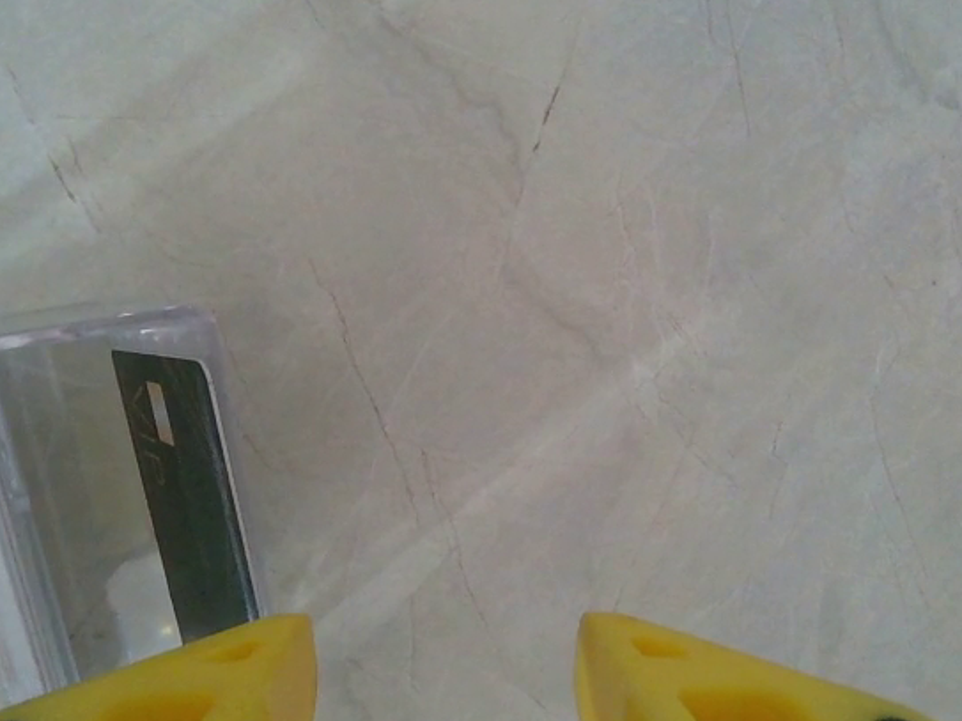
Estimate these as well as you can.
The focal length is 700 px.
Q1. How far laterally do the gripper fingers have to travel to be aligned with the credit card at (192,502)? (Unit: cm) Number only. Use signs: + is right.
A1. -5.1

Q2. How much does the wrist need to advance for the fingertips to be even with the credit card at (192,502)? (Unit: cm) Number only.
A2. 4.8

